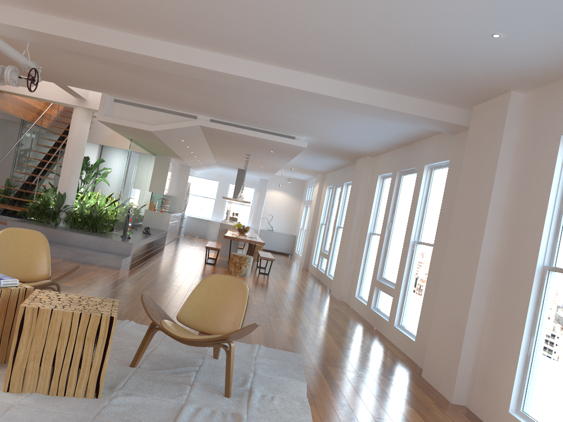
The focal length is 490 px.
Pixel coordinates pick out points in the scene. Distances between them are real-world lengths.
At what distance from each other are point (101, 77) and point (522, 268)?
5.65 meters

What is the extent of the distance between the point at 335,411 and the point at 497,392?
4.40 feet

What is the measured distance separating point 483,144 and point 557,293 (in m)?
1.65

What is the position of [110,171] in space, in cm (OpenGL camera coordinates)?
(-439, 103, -1254)

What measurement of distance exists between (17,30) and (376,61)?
11.5 feet

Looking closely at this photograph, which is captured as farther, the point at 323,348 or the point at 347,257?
the point at 347,257

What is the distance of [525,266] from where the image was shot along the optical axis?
381 cm

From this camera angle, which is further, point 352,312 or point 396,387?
point 352,312

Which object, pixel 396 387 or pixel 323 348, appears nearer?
pixel 396 387

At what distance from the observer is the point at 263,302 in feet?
24.0

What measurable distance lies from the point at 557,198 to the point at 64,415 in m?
3.64

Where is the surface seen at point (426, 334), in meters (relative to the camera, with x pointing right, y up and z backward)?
(1.58, -1.35, -5.32)

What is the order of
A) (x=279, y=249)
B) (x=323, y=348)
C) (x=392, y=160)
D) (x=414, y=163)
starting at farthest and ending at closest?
(x=279, y=249), (x=392, y=160), (x=414, y=163), (x=323, y=348)

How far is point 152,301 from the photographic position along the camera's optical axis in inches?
150

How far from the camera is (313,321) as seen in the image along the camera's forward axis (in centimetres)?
661

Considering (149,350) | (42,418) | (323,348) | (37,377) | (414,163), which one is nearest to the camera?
(42,418)

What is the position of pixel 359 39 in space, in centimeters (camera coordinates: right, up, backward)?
(61, 134, -381)

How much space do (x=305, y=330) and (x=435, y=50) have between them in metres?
3.63

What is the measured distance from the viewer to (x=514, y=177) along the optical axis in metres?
4.21

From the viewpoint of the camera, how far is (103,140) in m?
13.1

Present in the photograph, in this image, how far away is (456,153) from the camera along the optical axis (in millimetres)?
5476

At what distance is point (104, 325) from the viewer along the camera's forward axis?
2987mm

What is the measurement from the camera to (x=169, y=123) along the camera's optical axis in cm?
805
